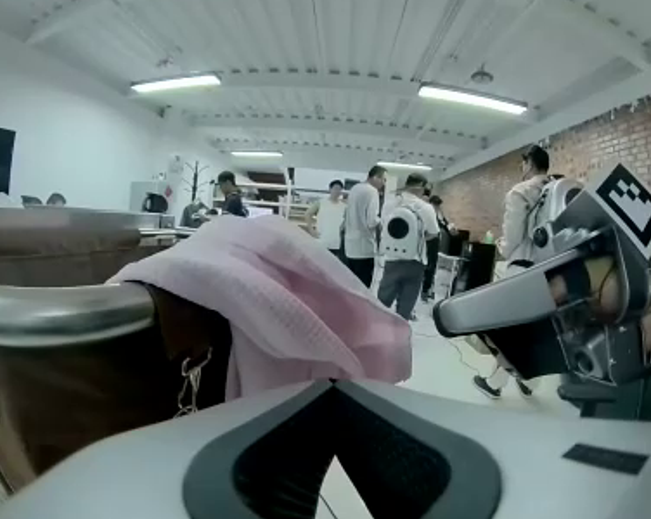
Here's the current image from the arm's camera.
how far is it point (438, 64) to point (96, 275)
Answer in m.
About 3.29 m, straight-line.
Is point (96, 275) or is point (300, 123) the farther one from the camera?
The farther one is point (300, 123).
What distance is point (438, 64) from the camera at? Answer in m.
It's 2.26 m away.
